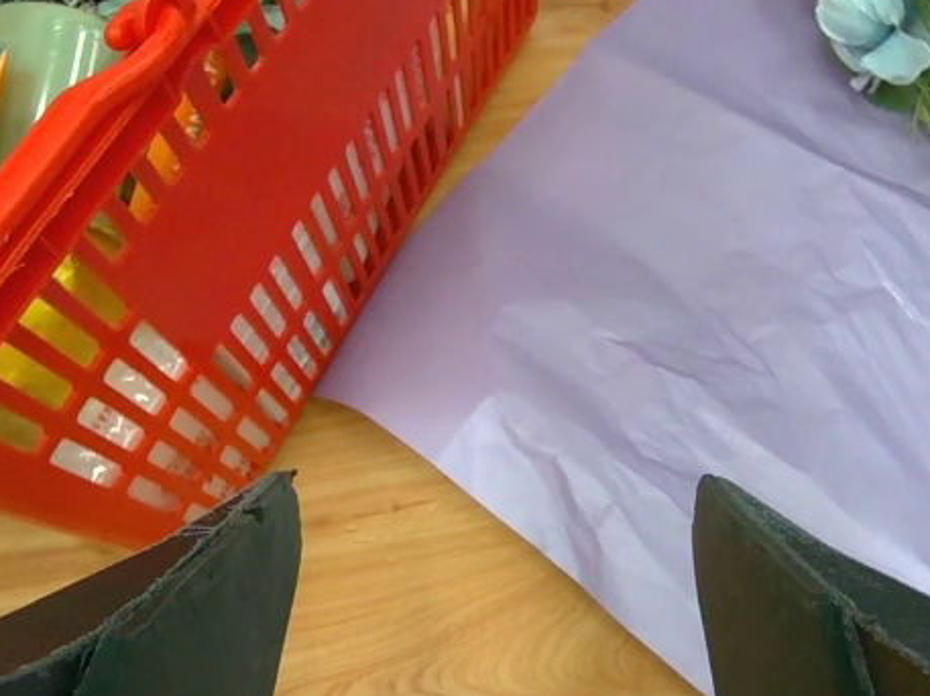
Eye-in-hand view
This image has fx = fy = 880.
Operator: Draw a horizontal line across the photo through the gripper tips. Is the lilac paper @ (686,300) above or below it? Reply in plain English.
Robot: The lilac paper @ (686,300) appears above the gripper tips in the photo.
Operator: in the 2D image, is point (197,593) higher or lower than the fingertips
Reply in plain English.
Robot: Point (197,593) is lower in the 2D image.
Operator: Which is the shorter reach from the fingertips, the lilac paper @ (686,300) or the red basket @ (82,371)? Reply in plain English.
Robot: The red basket, it's closer.
